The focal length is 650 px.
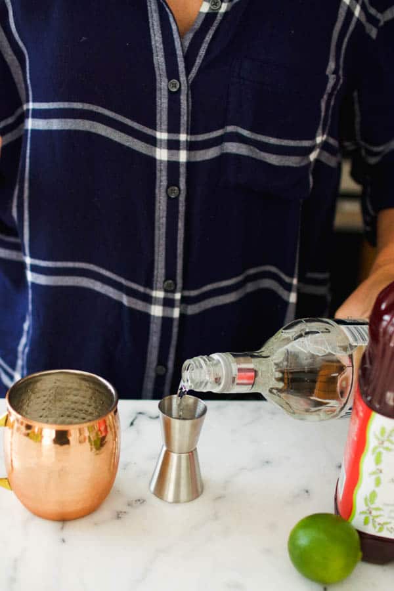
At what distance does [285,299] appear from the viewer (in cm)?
112

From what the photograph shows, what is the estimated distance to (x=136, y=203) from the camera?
0.99 m

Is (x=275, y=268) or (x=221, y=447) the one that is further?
(x=275, y=268)

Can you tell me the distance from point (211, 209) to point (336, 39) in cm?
33

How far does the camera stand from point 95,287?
104 cm

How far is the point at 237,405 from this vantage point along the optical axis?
890 mm

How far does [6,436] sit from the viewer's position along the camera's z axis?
25.1 inches

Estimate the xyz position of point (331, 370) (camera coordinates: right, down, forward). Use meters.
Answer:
(0.16, 0.09, 0.75)

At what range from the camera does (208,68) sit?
958 millimetres

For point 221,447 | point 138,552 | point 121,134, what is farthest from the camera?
point 121,134

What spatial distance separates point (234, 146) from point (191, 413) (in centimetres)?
46

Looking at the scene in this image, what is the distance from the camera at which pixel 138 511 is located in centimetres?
69

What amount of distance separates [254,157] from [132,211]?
21 cm

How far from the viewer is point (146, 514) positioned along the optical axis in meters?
0.69

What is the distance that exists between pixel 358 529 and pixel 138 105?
645mm

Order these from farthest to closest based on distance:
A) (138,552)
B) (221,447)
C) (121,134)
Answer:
1. (121,134)
2. (221,447)
3. (138,552)

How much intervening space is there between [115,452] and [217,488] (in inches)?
5.5

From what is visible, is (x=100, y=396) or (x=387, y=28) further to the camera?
(x=387, y=28)

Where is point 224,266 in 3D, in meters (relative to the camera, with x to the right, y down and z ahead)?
(0.05, -0.05, 1.06)

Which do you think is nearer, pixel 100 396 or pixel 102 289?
pixel 100 396

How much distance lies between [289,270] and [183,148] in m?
0.29

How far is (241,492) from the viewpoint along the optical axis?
73 cm

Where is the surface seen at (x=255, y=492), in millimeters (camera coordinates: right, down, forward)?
(66, 221, 731)
